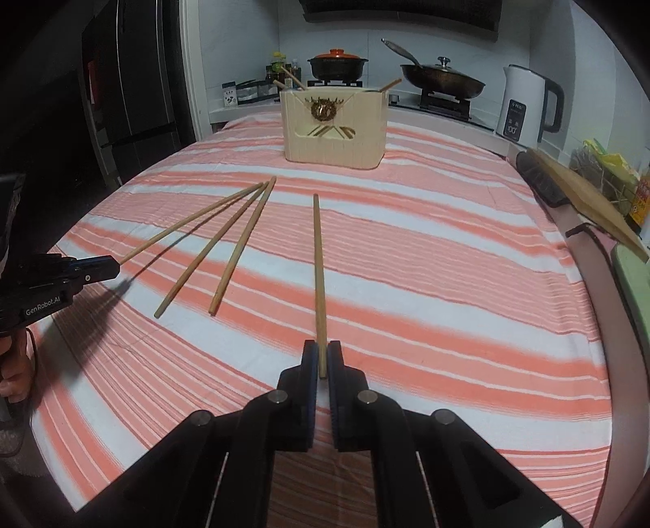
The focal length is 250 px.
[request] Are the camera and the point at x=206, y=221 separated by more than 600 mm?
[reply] nope
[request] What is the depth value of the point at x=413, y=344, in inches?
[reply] 6.1 in.
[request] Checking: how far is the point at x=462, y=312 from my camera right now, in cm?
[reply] Its depth is about 17.0 cm.
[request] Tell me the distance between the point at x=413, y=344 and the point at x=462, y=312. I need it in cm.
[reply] roughly 5.2 cm
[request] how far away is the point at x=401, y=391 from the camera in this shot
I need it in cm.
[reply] 13.5 cm.
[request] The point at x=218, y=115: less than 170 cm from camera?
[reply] yep
